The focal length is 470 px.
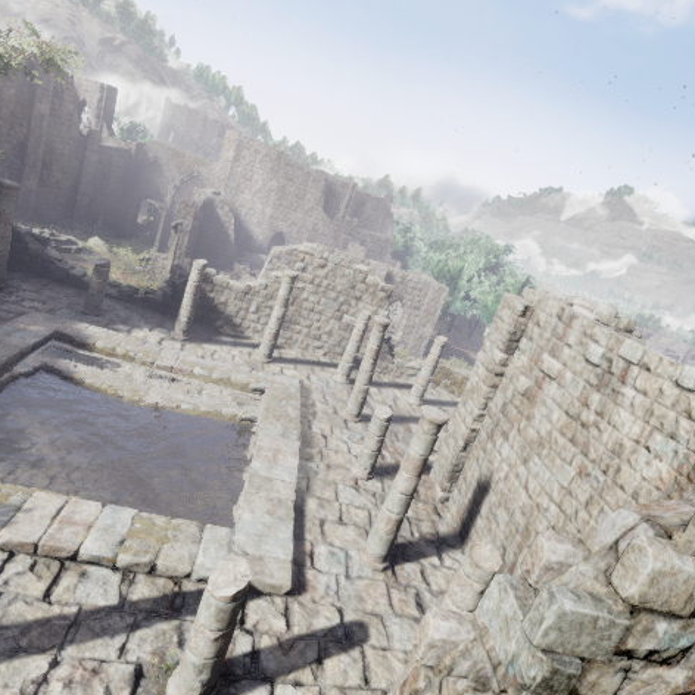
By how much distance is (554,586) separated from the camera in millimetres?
2953

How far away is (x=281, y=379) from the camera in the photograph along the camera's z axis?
59.2 feet

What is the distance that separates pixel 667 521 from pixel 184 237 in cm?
3729

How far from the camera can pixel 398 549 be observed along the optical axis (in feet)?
38.6

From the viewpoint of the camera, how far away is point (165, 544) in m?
9.14

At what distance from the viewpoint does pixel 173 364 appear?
54.7 feet

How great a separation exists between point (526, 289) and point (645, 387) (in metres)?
5.23

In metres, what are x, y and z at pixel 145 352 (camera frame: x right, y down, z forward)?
(-6.94, 0.17, 16.62)

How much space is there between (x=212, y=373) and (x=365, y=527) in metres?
8.00

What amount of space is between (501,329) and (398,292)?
2207cm

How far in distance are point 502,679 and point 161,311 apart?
2119 centimetres

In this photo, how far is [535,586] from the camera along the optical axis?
11.1 ft

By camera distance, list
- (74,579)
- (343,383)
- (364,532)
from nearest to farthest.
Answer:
(74,579), (364,532), (343,383)

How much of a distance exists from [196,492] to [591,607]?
34.1 feet

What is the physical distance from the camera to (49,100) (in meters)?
37.7

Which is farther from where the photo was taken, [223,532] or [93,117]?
[93,117]

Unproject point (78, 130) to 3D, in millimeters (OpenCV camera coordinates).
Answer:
(-22877, -18609, 41137)

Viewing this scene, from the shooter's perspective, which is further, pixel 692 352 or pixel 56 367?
pixel 692 352

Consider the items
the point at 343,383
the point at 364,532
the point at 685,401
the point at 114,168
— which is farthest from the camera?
the point at 114,168

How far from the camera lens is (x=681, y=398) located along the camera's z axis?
25.0 ft

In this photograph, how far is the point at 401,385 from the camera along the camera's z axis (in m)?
23.3

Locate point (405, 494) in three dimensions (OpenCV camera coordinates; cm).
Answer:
(130, 320, 1033)

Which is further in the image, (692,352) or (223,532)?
(692,352)
